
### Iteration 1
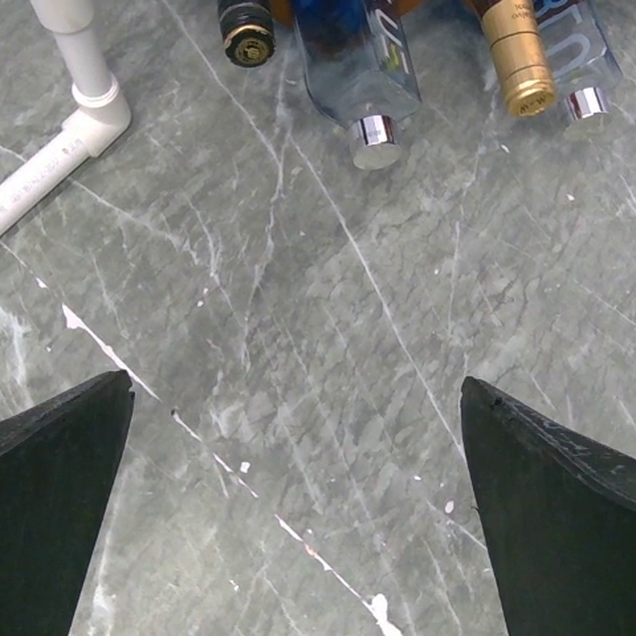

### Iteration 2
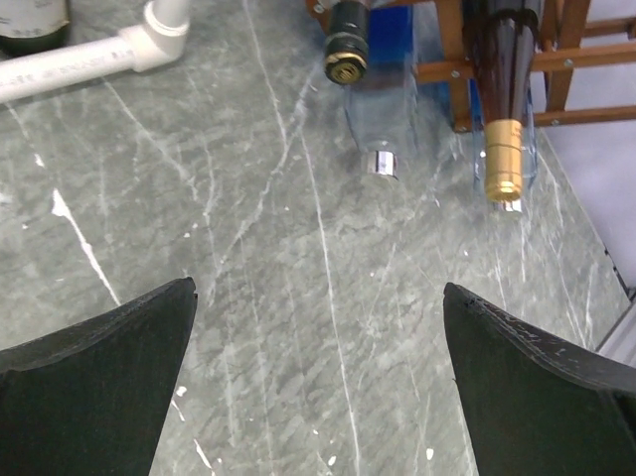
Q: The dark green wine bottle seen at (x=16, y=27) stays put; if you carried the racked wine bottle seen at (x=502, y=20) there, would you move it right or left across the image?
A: left
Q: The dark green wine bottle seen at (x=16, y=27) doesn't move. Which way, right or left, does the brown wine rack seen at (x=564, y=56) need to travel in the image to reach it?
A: left
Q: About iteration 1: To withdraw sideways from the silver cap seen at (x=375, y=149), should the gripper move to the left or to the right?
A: left
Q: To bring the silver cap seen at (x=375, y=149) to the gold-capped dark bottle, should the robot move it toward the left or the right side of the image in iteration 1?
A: left
